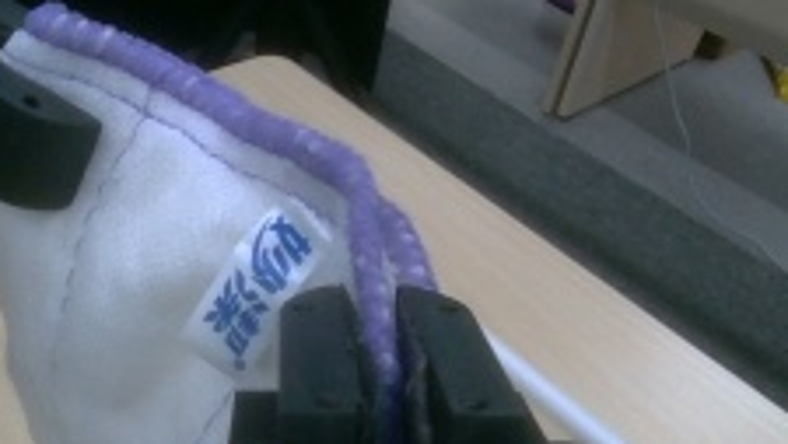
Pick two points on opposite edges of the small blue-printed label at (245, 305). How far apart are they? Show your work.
Physical span ≈ 2.4 cm
Edge pixels: (211, 358), (306, 216)
Span in the image = sqrt((306 - 211)^2 + (358 - 216)^2) = 171 px
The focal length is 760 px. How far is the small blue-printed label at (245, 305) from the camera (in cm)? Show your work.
Depth = focal length * physical span / span in the image = 760 * 2.4 / 171 = 10.7 cm
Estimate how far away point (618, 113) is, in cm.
179.9
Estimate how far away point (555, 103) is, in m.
1.743
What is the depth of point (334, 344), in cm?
8.6
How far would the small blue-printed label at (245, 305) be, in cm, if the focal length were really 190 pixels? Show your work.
Depth = focal length * physical span / span in the image = 190 * 2.4 / 171 = 2.7 cm
